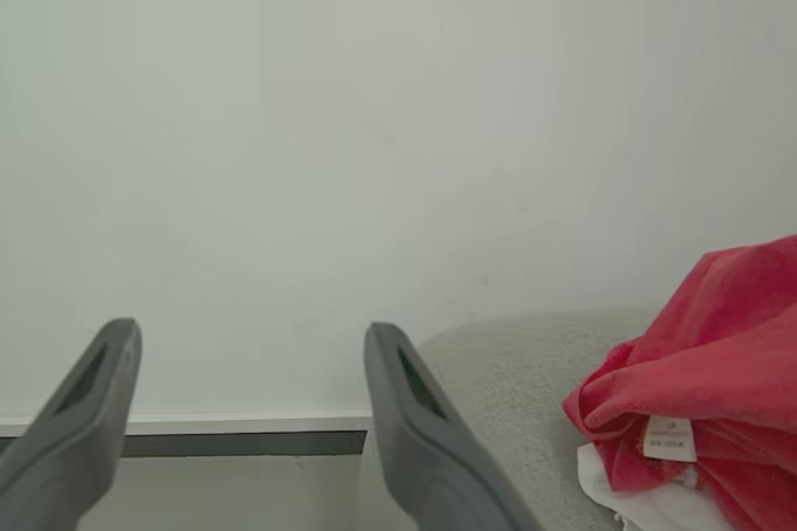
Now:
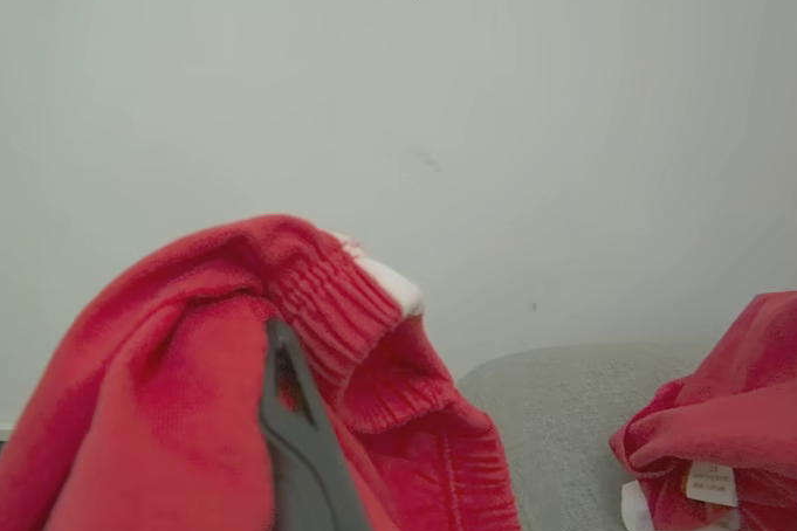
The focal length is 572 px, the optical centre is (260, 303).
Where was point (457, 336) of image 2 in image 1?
[410, 316]
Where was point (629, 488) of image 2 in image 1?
[584, 450]
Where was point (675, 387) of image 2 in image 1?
[626, 349]
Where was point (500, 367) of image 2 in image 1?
[451, 339]
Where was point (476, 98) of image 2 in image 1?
[423, 71]
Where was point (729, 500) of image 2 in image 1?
[688, 455]
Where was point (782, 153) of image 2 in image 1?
[714, 130]
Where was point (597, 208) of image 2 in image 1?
[540, 184]
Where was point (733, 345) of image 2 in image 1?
[683, 303]
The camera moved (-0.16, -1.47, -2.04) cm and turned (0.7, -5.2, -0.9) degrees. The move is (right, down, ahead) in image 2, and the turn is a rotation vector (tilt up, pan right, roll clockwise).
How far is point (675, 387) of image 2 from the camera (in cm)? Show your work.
In image 1: (626, 349)
Lens distortion: too large to triangulate
Estimated depth ≈ 31.5 cm
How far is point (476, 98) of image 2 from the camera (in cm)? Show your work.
In image 1: (423, 71)
Lens distortion: small
Corrected for the turn = (423, 71) rotated by (-0.7, 5.2, 0.9) degrees = (484, 75)
Shift in y = 75 - 98 = -23 px
Pixels from centre = 75 - 303 = -228 px
Depth = (focal length × move down - pixels from centre × move ahead) / shift = (572 × (-1.47) - (-228) × (-2.04)) / (-23) = (-840.84 - 465.12) / (-23) = -1305.96 / (-23) = 56.8 cm
